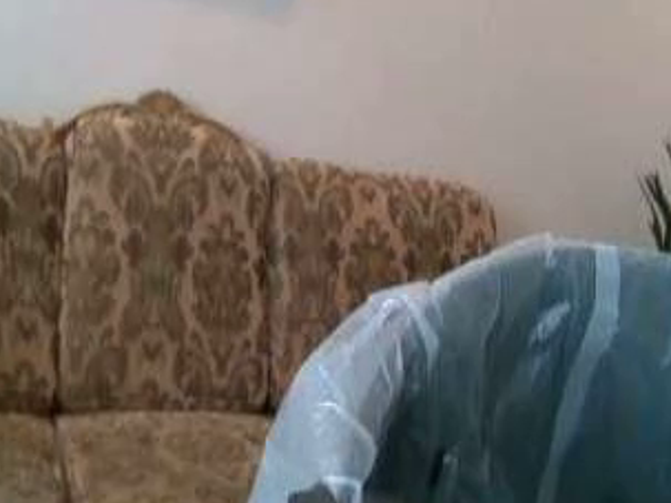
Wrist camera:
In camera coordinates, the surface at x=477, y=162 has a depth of 2.54 m.
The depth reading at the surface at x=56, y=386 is 1.63 m.
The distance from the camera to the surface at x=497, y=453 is 0.28 m.
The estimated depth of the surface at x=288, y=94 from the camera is 2.21 m.
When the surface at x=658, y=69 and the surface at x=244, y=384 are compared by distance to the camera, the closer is the surface at x=244, y=384.
